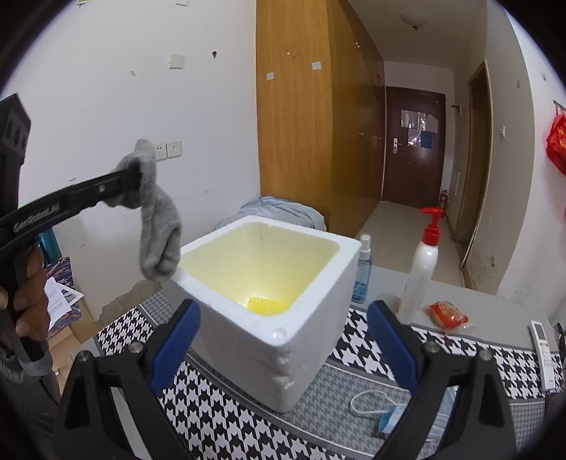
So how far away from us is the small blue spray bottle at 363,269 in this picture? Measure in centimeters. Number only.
35.2
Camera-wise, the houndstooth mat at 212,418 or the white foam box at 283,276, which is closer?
houndstooth mat
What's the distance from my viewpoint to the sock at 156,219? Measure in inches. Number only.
6.0
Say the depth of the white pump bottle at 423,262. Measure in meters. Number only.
0.262
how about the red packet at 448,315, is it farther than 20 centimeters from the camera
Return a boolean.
true
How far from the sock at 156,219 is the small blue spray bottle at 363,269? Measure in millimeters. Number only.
318
